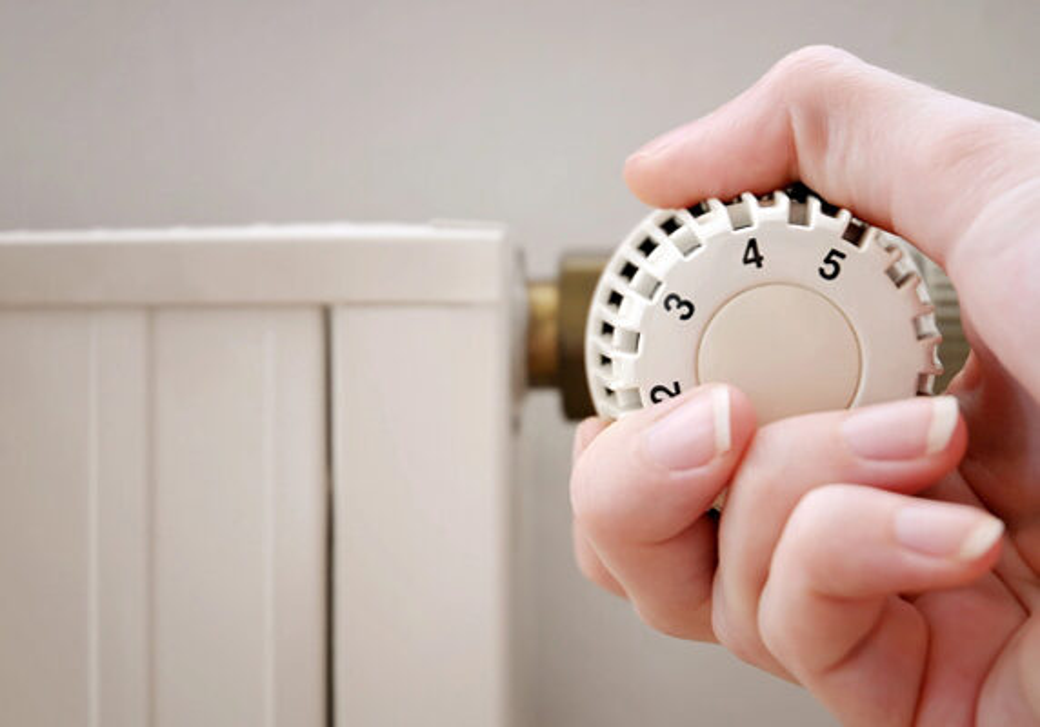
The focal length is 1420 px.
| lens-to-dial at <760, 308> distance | 208 millimeters |
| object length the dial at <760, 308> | 50 millimeters |
